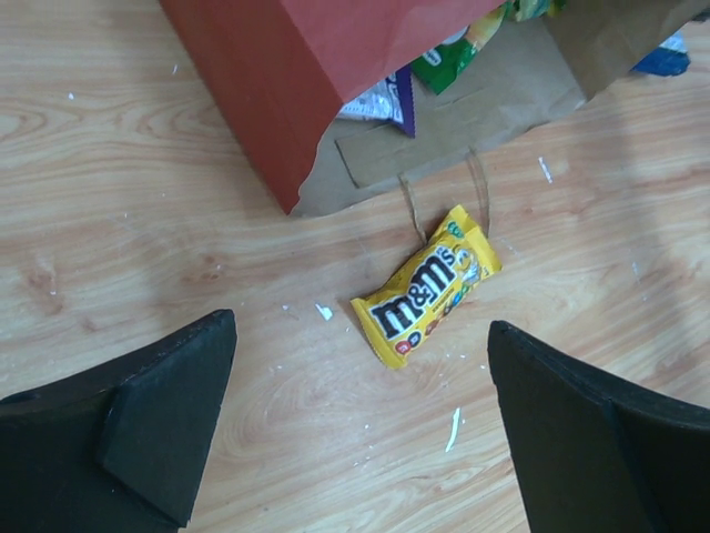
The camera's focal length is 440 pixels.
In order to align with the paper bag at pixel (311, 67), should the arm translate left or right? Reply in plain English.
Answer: Pretty sure it's left.
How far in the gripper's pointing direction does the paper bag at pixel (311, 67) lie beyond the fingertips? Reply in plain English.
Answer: I'd say 8.1 centimetres.
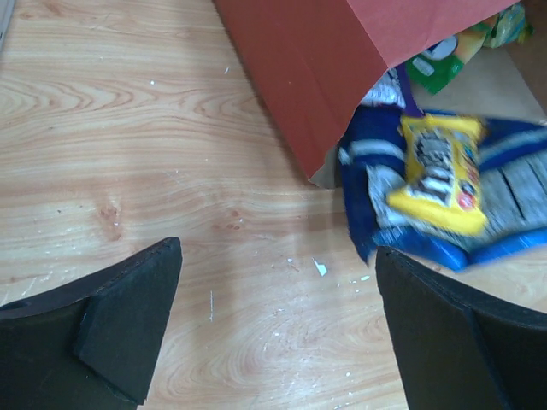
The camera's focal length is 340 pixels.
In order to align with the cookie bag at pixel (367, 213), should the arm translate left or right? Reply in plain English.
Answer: Pretty sure it's right.
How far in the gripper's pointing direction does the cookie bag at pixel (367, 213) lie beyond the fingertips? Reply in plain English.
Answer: I'd say 6.9 centimetres.
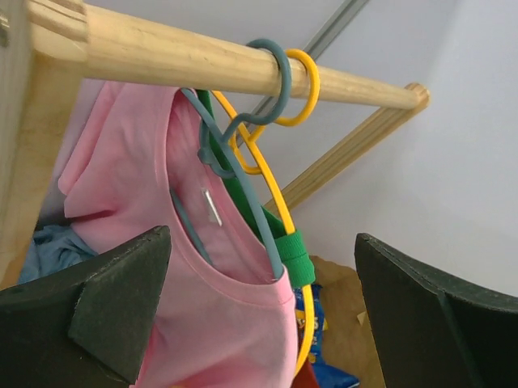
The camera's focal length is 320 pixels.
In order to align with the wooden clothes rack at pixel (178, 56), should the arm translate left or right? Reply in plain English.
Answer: Pretty sure it's left.
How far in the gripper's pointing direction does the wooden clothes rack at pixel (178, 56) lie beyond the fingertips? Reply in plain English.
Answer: I'd say 5.7 centimetres.
